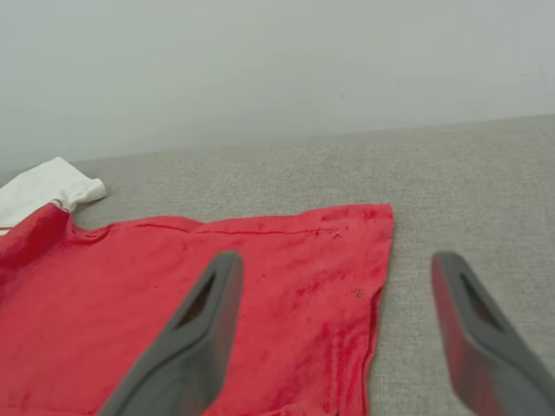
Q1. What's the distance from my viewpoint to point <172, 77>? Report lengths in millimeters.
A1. 629 mm.

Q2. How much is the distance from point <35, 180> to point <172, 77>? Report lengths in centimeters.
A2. 24.2 cm.

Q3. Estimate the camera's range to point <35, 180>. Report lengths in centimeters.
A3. 45.2 cm.

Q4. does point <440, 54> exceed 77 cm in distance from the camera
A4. No.

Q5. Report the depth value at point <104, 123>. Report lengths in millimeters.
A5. 693 mm.

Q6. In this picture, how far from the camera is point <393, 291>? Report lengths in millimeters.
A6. 251 mm.

